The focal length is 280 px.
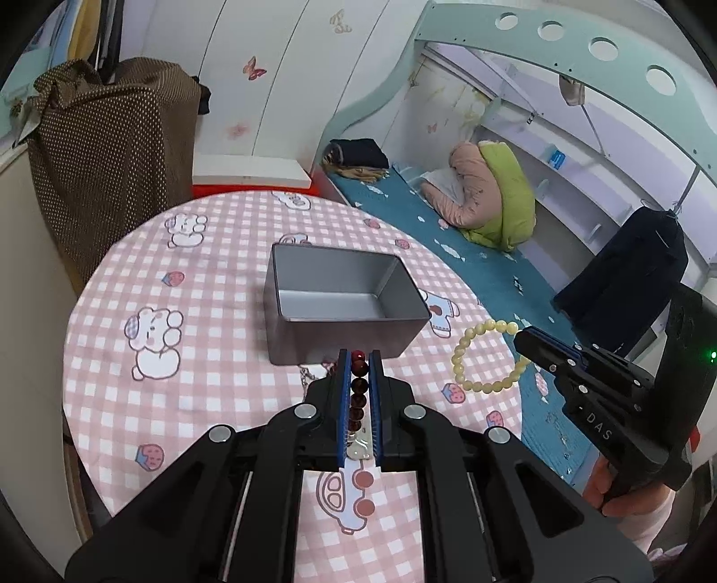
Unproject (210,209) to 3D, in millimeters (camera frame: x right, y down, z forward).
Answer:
(-223, -119, 359)

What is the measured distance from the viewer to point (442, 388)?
0.281m

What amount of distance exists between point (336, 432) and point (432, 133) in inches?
78.97

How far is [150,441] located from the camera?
139mm

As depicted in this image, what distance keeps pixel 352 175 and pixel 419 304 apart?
49.35 inches

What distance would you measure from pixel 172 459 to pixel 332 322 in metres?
0.169

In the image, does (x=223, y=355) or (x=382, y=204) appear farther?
(x=382, y=204)

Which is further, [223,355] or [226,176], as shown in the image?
[226,176]

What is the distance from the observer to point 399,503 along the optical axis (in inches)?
6.89

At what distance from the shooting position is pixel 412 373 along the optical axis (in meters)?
0.283

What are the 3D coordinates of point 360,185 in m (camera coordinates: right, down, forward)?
(0.006, -0.534, 1.364)

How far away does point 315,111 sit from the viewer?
127.7cm

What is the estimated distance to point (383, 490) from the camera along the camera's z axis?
0.594 ft

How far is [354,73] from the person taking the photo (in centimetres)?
116.7

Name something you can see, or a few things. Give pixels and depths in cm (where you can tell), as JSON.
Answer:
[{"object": "pink checked cloth", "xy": [214, 288], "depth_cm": 26.8}, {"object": "open grey metal box", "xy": [345, 296], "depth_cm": 32.8}, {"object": "dark red bead bracelet", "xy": [358, 394]}]

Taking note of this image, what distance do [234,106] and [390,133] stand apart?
0.972m

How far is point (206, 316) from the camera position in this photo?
0.789ft

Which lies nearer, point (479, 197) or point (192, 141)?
point (192, 141)
